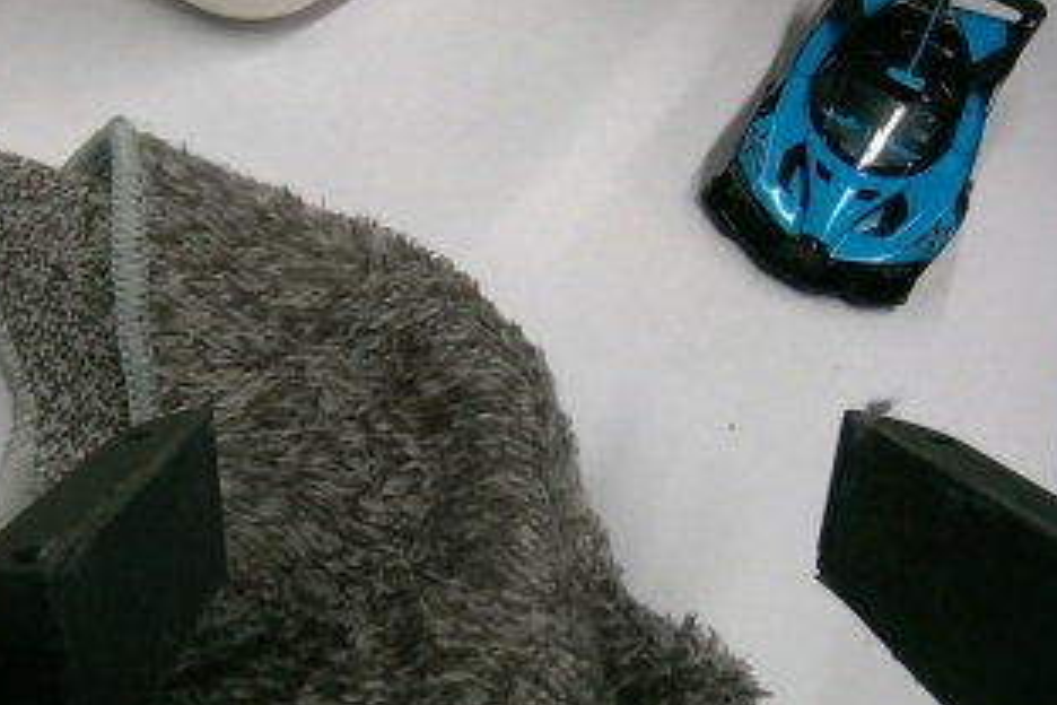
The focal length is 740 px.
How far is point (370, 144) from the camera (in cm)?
22.1
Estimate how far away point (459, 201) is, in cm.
21.4
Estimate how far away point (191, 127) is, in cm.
21.4
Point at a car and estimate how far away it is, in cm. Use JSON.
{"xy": [838, 194], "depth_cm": 20.9}
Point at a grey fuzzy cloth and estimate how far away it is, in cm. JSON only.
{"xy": [428, 659], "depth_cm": 11.1}
